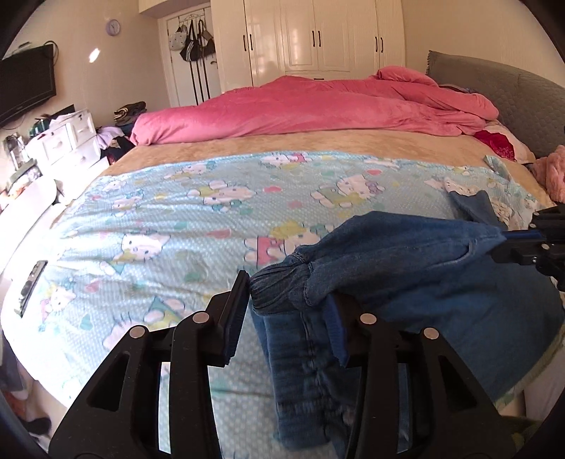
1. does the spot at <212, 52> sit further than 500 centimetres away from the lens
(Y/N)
N
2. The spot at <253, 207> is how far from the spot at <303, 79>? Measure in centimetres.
Around 102.7 centimetres.
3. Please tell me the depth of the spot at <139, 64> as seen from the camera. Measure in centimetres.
169.1 centimetres from the camera.
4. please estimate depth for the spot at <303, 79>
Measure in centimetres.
100.1 centimetres.
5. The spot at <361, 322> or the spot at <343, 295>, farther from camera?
the spot at <343, 295>
